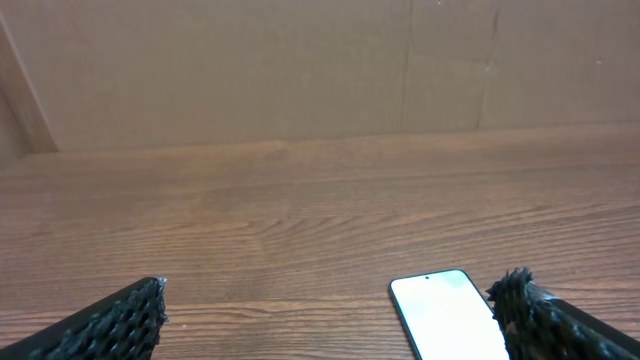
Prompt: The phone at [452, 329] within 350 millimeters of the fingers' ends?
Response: yes

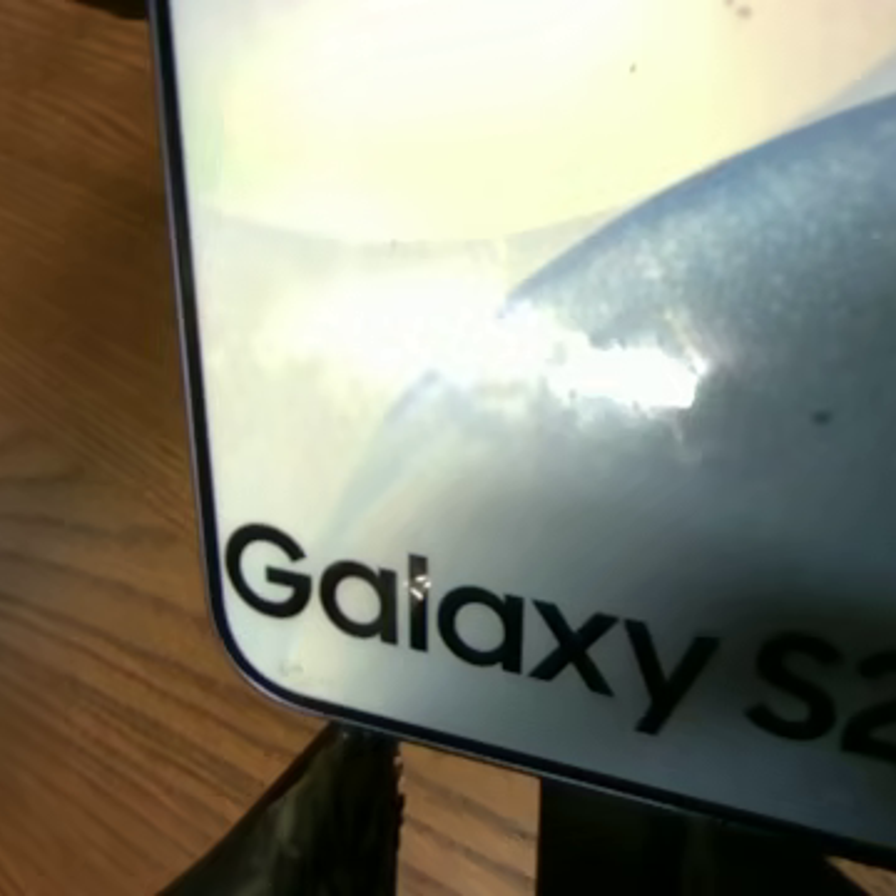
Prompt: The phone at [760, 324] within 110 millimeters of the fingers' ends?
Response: yes

